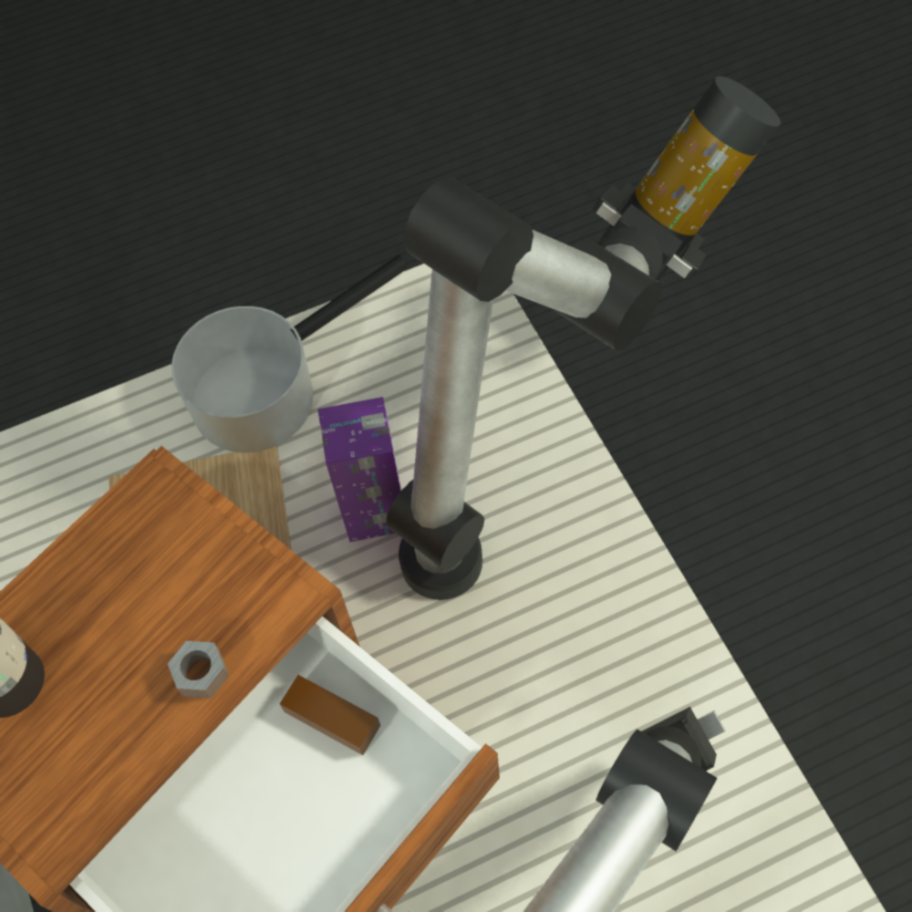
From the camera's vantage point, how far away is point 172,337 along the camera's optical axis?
2761 mm

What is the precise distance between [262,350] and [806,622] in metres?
1.240

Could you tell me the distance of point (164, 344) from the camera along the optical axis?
9.035ft

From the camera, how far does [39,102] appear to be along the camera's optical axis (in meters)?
3.139

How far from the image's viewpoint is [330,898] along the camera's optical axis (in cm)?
97.1

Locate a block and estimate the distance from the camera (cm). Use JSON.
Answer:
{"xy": [330, 714], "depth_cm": 101.9}

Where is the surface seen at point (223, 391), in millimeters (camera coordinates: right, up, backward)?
(-313, 87, -1661)

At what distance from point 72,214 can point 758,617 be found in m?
1.837

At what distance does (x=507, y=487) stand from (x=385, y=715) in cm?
57.7

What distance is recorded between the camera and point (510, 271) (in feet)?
3.565

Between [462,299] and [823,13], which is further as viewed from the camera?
[823,13]

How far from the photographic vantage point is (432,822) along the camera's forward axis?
36.27 inches

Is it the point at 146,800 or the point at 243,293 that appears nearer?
the point at 146,800

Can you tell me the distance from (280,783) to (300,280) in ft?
6.351

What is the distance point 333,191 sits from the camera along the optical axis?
9.655ft

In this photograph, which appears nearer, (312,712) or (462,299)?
(312,712)

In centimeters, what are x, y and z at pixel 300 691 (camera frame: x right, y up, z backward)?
(-13.0, -19.7, -103.0)

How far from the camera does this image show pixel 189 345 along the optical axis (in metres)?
1.614

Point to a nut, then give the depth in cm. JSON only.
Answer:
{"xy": [190, 657], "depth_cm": 96.7}
